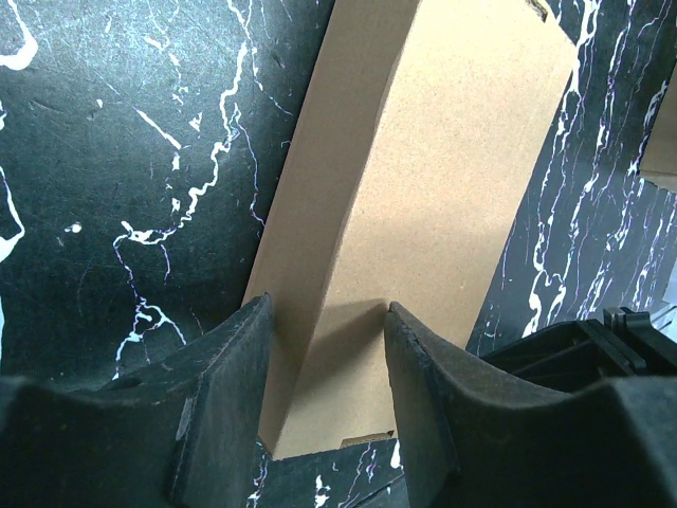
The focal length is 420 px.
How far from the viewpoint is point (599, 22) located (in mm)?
271

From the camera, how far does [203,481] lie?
0.243 feet

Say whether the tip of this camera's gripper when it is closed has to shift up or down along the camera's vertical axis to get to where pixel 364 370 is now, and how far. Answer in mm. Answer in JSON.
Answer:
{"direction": "down", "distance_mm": 23}

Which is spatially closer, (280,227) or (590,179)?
(280,227)

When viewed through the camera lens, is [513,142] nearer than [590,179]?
Yes

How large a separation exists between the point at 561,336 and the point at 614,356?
3.4 centimetres

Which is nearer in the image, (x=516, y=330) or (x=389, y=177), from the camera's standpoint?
(x=389, y=177)

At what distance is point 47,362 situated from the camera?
0.449ft

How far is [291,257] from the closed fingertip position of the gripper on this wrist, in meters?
0.02

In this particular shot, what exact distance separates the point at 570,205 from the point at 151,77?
31.7cm

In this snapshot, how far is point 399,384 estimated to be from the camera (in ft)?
0.38

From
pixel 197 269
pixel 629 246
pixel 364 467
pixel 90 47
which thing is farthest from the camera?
pixel 629 246

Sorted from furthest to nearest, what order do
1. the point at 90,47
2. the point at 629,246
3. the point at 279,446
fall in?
the point at 629,246
the point at 279,446
the point at 90,47

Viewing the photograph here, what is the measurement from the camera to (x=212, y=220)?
15.6cm

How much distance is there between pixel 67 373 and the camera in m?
0.14

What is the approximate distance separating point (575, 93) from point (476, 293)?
0.633 ft

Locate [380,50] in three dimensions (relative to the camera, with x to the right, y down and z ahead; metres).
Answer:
(0.016, -0.065, 0.129)

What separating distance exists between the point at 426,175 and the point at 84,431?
0.405ft

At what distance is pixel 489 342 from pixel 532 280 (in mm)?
61

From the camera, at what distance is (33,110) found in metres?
0.12

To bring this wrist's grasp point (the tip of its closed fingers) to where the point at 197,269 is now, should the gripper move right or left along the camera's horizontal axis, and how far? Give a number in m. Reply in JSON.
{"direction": "left", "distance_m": 0.049}

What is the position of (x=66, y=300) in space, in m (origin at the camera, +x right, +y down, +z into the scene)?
(-0.087, 0.014, 0.135)

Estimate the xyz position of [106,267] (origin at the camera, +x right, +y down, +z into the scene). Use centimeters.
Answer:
(-7.6, 0.4, 13.9)

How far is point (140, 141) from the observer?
5.24 inches

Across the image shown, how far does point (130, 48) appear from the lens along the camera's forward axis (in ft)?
0.41

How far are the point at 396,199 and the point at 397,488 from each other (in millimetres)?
255

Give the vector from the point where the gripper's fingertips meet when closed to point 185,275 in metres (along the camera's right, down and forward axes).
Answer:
(-0.053, -0.012, 0.007)
